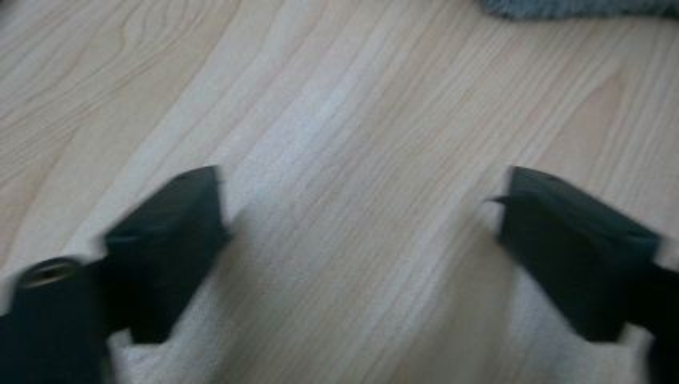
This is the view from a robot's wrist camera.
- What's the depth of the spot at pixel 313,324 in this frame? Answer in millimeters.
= 92
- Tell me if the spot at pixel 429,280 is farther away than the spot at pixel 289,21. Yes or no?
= no
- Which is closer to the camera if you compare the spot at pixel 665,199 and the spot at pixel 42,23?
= spot at pixel 665,199
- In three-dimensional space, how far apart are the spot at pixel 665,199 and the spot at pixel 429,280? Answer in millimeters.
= 80
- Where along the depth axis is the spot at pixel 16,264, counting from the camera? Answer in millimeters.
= 97
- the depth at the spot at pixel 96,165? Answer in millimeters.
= 110
